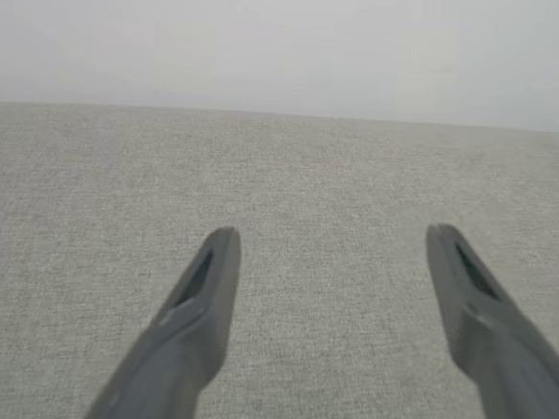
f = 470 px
1. Find the distance between the spot at x=212, y=258 and the camera. In centimetres, please.
I'd estimate 9.5 cm.
2. Find the distance between the spot at x=462, y=24 and the camera. In centimetres, please.
I'd estimate 58.3 cm.
3. Find the distance between the spot at x=61, y=137 and the camera. In centimetres, please.
I'd estimate 36.7 cm.
